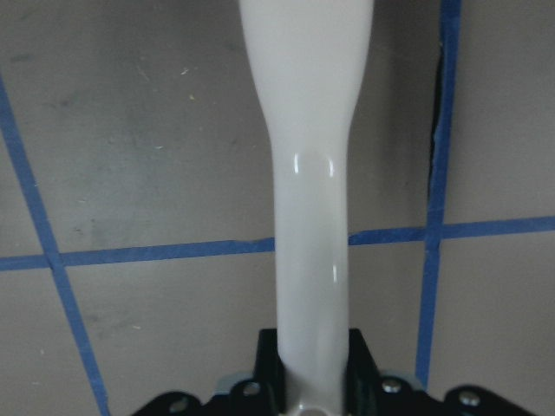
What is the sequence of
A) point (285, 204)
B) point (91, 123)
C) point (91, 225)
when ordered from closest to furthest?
point (285, 204) → point (91, 123) → point (91, 225)

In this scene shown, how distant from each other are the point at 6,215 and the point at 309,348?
0.701 ft

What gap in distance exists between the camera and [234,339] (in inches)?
10.98

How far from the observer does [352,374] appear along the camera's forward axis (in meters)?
0.13

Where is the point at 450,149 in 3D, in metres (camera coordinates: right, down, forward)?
(0.092, -0.031, 0.220)

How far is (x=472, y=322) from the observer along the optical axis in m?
0.27

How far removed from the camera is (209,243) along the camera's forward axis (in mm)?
249

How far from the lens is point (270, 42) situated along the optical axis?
0.12m

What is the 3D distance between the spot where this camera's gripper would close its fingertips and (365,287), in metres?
0.11

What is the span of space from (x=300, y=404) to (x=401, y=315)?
0.514 ft

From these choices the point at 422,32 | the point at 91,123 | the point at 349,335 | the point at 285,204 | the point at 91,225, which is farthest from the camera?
the point at 91,225

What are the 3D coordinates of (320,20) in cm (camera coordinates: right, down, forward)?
(1.1, -5.4, 11.6)

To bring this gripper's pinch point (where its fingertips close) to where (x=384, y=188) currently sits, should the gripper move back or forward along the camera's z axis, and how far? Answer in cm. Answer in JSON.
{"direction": "forward", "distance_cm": 7.2}

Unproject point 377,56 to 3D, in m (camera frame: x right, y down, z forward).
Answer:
(0.047, -0.074, 0.200)

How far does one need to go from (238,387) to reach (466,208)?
7.07 inches

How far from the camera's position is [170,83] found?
0.21 metres

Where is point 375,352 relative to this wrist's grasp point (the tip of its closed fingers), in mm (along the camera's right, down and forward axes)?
(55, 44, 123)

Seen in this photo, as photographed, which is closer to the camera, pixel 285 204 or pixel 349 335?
pixel 285 204

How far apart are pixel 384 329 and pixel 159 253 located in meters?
0.16

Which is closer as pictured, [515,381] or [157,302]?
[157,302]

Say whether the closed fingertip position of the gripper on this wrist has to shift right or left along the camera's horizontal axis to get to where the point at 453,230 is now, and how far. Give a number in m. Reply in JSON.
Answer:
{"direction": "right", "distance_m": 0.093}

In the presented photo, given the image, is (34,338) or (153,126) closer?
(153,126)

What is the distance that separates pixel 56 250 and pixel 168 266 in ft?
0.23

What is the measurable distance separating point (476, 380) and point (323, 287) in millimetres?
233

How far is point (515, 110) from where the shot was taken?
0.21 meters

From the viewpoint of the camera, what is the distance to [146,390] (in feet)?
0.98

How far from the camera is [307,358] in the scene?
0.425ft
